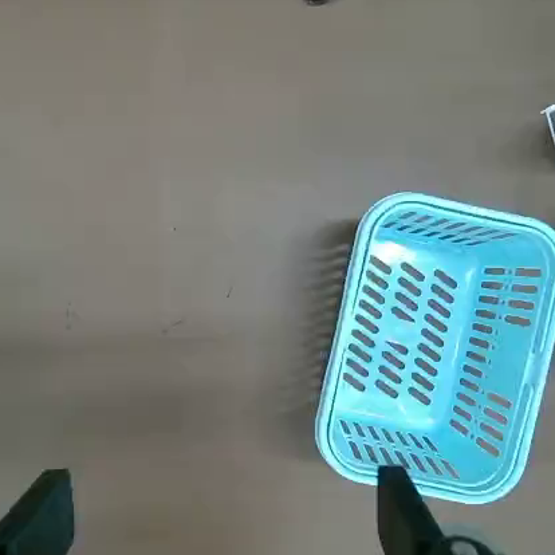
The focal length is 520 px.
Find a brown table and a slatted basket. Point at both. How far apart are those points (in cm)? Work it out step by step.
Brown table: at (137, 272), depth ≈ 61.7 cm
Slatted basket: at (443, 347), depth ≈ 62.6 cm
Gap across the image ≈ 37.8 cm
Depth gap = 62.6 − 61.7 = 0.9 cm
Total distance = √(gap across the image² + depth gap²) = √(37.8² + 0.9²) = 37.8 cm
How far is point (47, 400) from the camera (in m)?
0.624
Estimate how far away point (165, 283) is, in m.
0.618
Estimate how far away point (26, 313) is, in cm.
61.9
